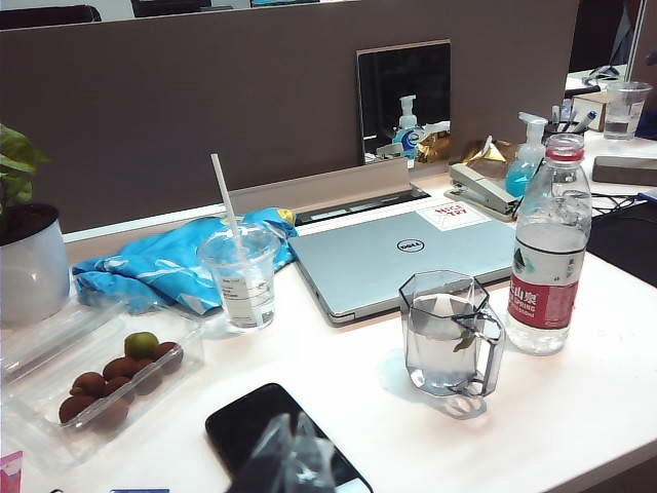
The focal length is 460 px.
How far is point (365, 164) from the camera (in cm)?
95.1
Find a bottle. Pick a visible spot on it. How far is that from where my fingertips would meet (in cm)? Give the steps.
Where the fingertips would meet: pixel (291, 434), depth ≈ 9.5 cm
Bottle: pixel (550, 257), depth ≈ 44.2 cm
Forward = object depth − fingertip depth = 44.2 − 9.5 = 34.7 cm
Right of the fingertips ≈ 21.1 cm
Down from the fingertips ≈ -2.9 cm
Straight-line distance = √(forward² + right² + down²) = √(34.7² + 21.1² + (-2.9)²) = 40.7 cm
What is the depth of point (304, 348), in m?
0.534
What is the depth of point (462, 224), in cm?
73.9
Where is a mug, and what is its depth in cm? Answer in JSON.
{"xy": [447, 333], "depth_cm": 41.0}
